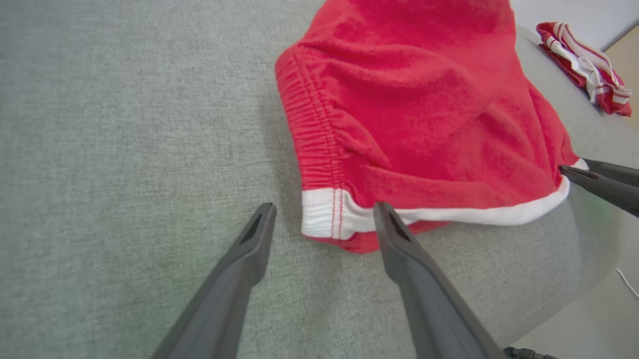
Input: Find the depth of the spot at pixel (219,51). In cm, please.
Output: around 14.3cm
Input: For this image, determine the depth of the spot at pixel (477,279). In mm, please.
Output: around 146mm
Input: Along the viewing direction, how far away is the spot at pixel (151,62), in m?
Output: around 0.127m
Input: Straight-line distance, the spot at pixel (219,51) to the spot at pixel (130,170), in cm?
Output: around 8.5cm
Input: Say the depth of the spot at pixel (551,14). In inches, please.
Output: around 28.7in
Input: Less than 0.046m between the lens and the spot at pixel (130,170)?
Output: no
